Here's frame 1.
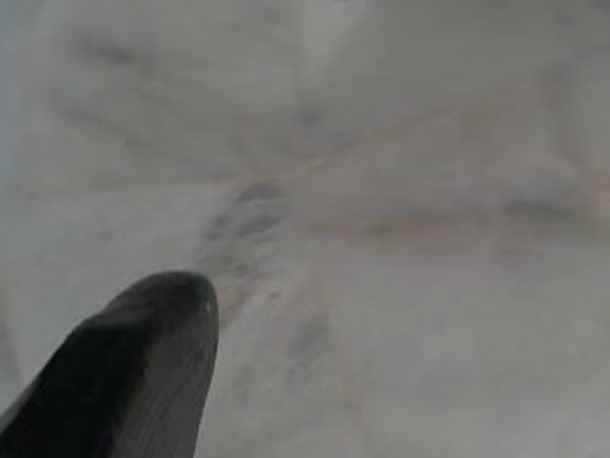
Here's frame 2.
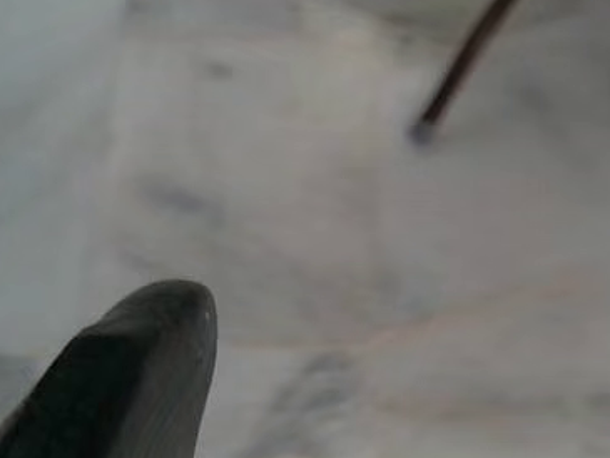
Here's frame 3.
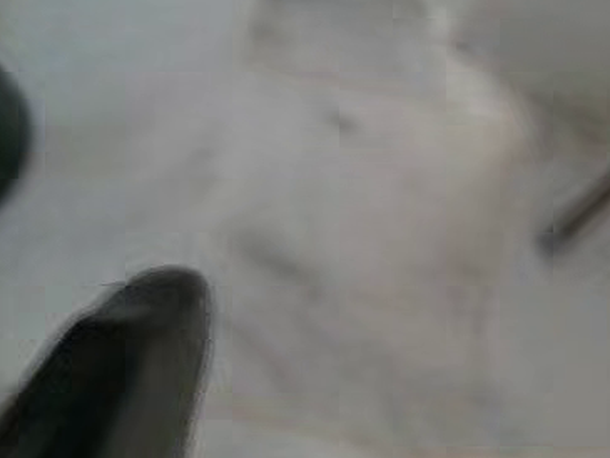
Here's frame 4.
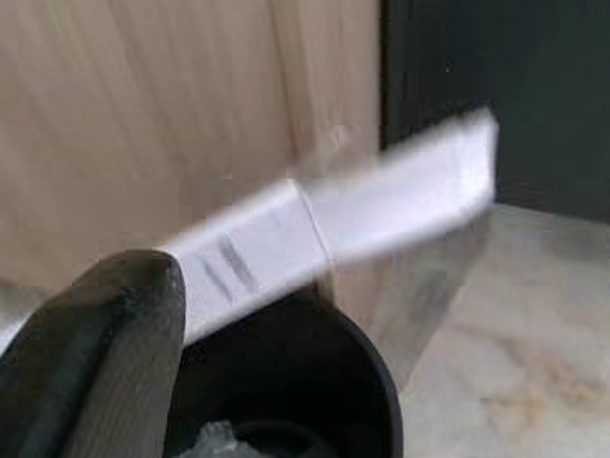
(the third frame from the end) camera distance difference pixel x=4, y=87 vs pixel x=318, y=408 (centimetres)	19.8
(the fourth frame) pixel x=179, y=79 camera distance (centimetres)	44.7
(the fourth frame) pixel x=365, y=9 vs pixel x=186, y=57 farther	pixel x=365, y=9
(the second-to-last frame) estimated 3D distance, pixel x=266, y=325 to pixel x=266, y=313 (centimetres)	1.2
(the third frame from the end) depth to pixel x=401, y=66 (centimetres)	82.2
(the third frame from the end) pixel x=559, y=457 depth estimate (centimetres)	63.6
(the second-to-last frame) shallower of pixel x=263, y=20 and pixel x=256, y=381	pixel x=256, y=381
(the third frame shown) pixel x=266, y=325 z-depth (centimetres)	68.5
